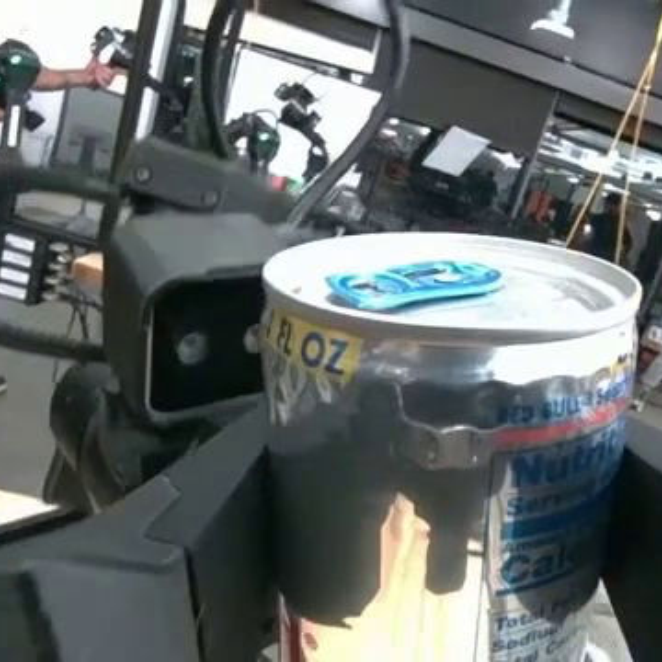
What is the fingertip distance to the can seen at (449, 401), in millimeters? Around 45 mm
